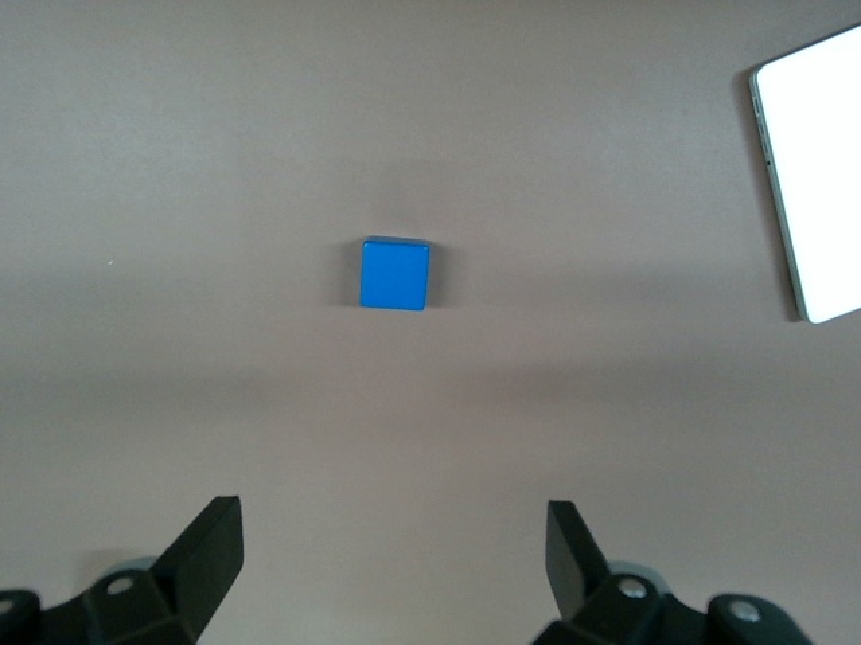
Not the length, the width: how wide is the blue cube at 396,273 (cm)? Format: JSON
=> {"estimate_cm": 5.1}
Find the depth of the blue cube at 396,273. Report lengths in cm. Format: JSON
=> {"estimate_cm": 38.8}
